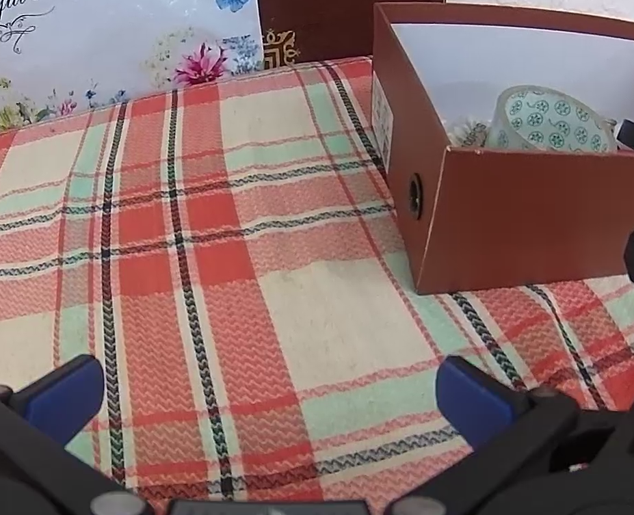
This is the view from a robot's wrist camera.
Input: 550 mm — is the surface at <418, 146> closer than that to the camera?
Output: yep
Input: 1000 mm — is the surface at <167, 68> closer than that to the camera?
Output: yep
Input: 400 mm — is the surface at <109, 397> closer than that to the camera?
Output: yep
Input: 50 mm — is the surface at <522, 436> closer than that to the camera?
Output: nope
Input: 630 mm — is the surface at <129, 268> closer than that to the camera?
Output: yep
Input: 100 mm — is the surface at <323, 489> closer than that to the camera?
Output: nope
